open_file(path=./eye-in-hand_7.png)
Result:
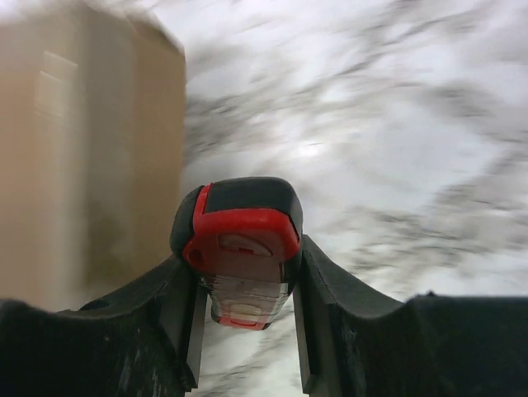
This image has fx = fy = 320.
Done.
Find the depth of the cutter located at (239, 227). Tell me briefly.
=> Estimated at 7.5cm.
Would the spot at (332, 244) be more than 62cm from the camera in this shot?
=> no
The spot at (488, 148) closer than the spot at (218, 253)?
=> no
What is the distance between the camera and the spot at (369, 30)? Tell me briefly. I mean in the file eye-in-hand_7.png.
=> I'd estimate 23.6cm.
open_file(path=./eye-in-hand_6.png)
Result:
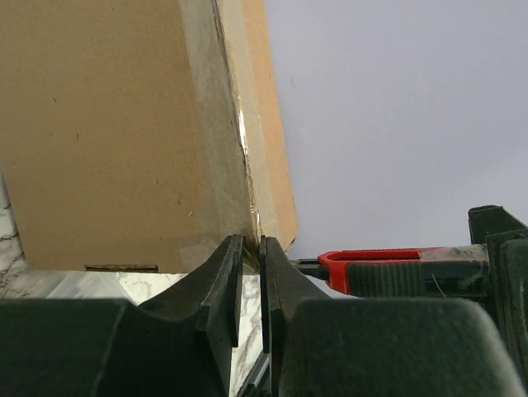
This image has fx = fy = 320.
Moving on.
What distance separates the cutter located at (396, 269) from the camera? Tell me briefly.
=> 12.7cm, roughly.
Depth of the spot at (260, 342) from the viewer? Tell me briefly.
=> It's roughly 57.1cm from the lens.
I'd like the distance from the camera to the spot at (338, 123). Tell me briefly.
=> Roughly 66.7cm.
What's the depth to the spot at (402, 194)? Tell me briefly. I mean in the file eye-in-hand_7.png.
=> Its depth is about 24.7cm.
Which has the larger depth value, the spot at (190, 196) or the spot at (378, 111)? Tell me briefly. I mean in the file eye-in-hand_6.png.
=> The spot at (378, 111) lies farther out.
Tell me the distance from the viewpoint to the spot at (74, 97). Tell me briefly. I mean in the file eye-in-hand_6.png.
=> Somewhere near 17.8cm.
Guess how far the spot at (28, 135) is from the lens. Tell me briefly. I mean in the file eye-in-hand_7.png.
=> About 17.7cm from the camera.
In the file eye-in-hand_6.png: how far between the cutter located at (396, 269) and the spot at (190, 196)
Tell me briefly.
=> 10.2cm or so.
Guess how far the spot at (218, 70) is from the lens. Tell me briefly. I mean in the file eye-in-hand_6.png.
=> Close to 14.5cm.
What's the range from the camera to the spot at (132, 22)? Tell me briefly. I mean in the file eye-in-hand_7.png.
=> Depth: 18.0cm.
